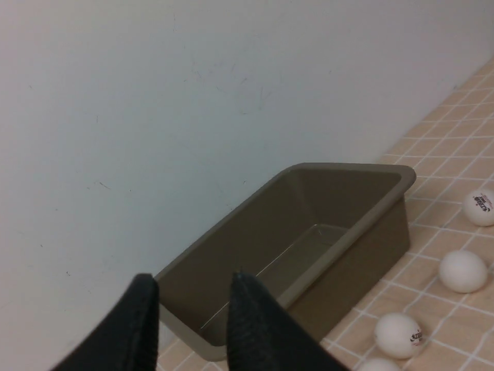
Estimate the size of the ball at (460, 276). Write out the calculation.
Actual size ~ 3.9 cm
Edge pixels: (453, 291), (472, 253)
Apparent size = sqrt((472 - 453)**2 + (291 - 253)**2) = 42 px
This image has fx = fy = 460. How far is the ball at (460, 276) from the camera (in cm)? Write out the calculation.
Depth = focal length * actual size / apparent size = 460 * 3.9 / 42 = 42.7 cm
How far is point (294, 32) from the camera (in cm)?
66.5
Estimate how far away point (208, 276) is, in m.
0.626
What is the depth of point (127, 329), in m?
0.087
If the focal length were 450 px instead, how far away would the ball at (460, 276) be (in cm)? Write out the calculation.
Depth = focal length * actual size / apparent size = 450 * 3.9 / 42 = 41.8 cm
